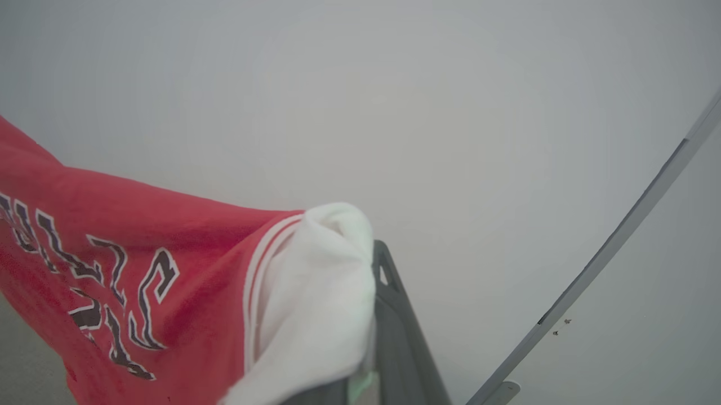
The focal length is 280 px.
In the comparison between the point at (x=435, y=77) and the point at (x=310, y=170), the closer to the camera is the point at (x=435, y=77).
